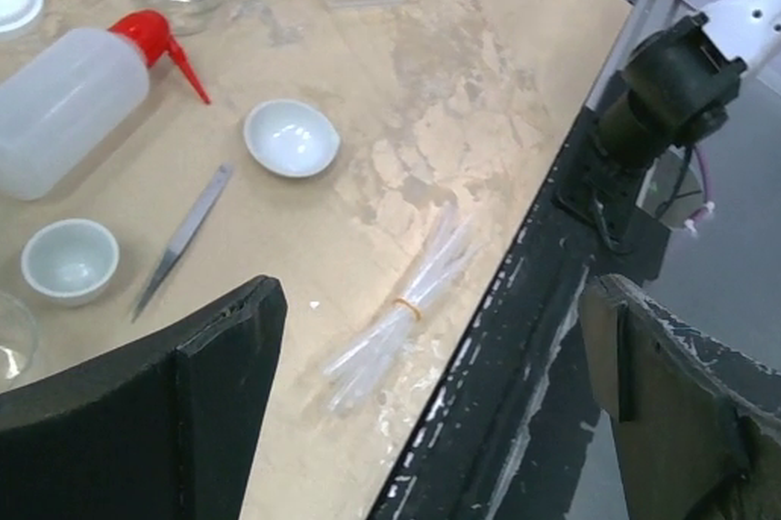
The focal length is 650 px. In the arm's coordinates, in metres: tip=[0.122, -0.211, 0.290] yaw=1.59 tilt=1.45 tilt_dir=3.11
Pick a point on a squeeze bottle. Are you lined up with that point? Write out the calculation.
Squeeze bottle: at (44, 117)
Where the gripper would land if it went straight down: (264, 489)
Gap right in the picture ≈ -0.161 m
Gap up in the picture ≈ 0.174 m
Picture right, in the arm's axes = (cos(yaw), sin(yaw)) = (cos(1.59), sin(1.59)) = (-0.019, 1.000)
Picture up, in the arm's axes = (-sin(yaw), cos(yaw)) = (-1.000, -0.019)
Move = gap right · picture right + gap up · picture up = -0.161 · (-0.019, 1.000) + 0.174 · (-1.000, -0.019) = (-0.171, -0.164) m
New position = tip + move = (0.122, -0.211) + (-0.171, -0.164) = (-0.049, -0.375) m
Length of the move = √((-0.171)² + (-0.164)²) = 0.237 m
Lined up (within 0.02 m)? 0.237 ≥ 0.02, so no
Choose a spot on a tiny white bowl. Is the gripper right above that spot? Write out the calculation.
Tiny white bowl: at (290, 135)
Where the gripper would land if it went straight down: (264, 489)
Gap right in the picture ≈ -0.026 m, after correcting for the viewing angle (in raw pixels, the point is right of the landing spot)
Gap up in the picture ≈ 0.230 m
Picture right, in the arm's axes = (cos(yaw), sin(yaw)) = (cos(1.59), sin(1.59)) = (-0.019, 1.000)
Picture up, in the arm's axes = (-sin(yaw), cos(yaw)) = (-1.000, -0.019)
Move = gap right · picture right + gap up · picture up = -0.026 · (-0.019, 1.000) + 0.230 · (-1.000, -0.019) = (-0.230, -0.030) m
New position = tip + move = (0.122, -0.211) + (-0.230, -0.030) = (-0.108, -0.241) m
Length of the move = √((-0.230)² + (-0.030)²) = 0.232 m
Lined up (within 0.02 m)? 0.232 ≥ 0.02, so no
